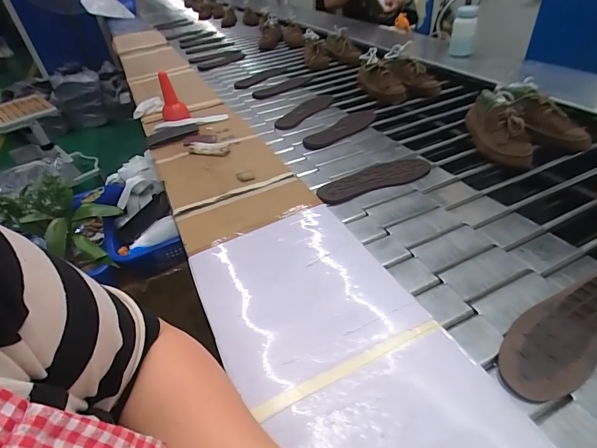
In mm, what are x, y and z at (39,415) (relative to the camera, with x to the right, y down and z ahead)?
(-124, 92, 166)

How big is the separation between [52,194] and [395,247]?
754 mm

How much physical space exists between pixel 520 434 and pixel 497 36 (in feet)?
4.37

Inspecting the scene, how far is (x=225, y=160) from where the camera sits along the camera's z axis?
77.9 cm

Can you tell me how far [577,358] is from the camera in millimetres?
410

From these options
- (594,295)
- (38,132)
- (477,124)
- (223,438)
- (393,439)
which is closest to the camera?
(223,438)

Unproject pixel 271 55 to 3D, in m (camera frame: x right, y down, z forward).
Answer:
(-0.140, -0.861, 1.760)

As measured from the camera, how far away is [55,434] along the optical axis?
0.552 ft

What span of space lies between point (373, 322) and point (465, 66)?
48.05 inches

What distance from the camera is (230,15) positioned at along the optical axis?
239.7cm

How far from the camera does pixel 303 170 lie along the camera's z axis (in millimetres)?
804

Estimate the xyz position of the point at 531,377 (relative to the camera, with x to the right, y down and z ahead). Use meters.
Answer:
(0.269, 0.178, 0.400)

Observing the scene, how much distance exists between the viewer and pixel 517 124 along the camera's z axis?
71.8cm

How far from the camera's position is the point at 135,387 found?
269mm

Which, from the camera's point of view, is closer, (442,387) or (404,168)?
(442,387)

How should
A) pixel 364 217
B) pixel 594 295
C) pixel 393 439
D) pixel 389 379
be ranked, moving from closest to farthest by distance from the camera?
pixel 393 439 < pixel 389 379 < pixel 594 295 < pixel 364 217

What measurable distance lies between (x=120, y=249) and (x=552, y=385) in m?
0.81

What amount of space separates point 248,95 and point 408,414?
3.738ft

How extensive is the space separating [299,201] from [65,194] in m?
0.56

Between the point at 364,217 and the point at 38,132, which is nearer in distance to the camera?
the point at 364,217

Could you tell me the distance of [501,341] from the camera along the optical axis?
43.6 cm

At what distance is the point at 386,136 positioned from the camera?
905mm

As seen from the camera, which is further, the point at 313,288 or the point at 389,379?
the point at 313,288
